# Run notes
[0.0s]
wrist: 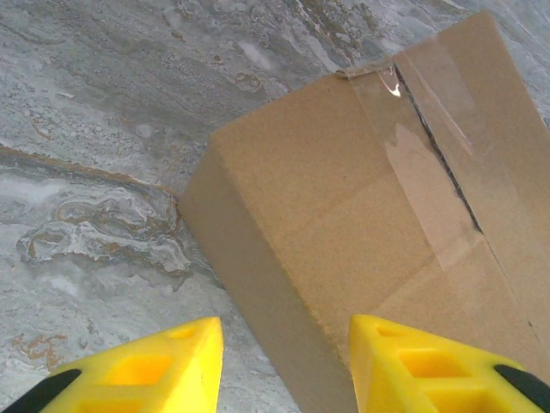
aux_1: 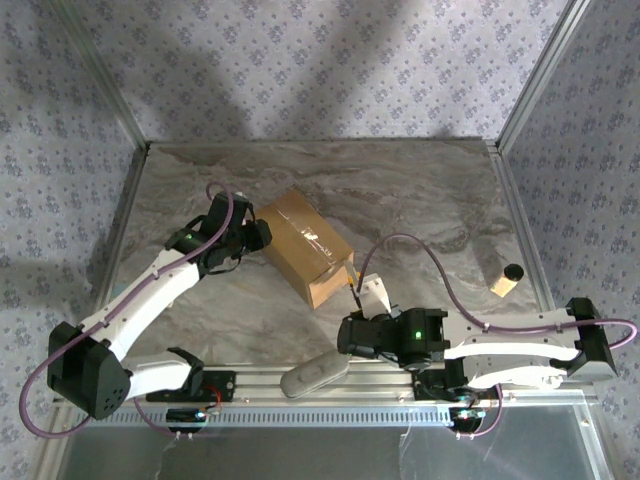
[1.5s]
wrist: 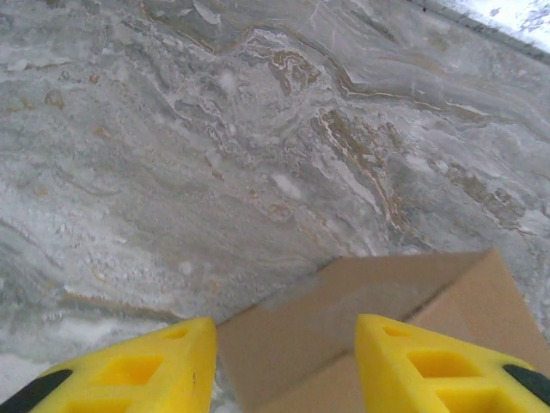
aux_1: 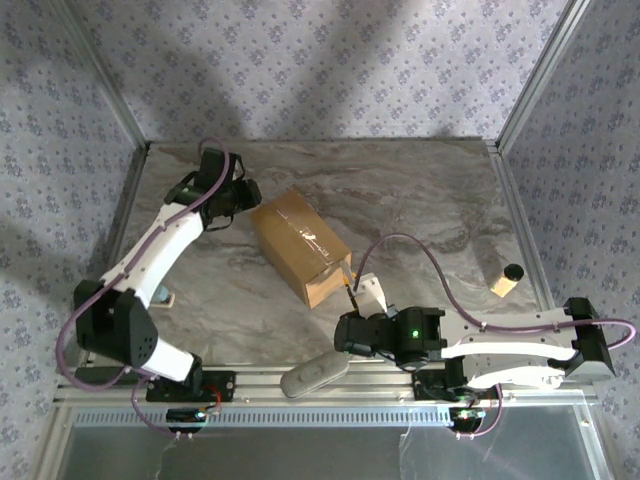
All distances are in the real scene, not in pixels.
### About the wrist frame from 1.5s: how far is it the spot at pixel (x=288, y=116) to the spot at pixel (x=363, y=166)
Looks like 0.091m.

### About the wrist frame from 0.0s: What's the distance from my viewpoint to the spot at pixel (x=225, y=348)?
Close to 0.245m.

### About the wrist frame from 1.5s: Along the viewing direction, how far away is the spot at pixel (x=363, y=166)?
Around 0.342m.

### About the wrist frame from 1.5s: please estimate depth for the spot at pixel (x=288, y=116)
Around 0.325m.

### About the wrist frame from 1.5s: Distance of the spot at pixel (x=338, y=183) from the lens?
Looks like 0.329m.

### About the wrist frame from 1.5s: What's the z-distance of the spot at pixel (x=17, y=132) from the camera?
It's roughly 0.251m from the lens.

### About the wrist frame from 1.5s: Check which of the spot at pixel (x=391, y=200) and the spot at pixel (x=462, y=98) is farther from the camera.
The spot at pixel (x=462, y=98), I'd say.

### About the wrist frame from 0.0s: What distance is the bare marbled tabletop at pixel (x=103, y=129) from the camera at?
Maybe 0.233m.

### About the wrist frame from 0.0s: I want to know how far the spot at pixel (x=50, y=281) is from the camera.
That's 0.210m.

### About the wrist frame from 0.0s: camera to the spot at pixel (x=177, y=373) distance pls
The spot at pixel (x=177, y=373) sits about 0.061m away.

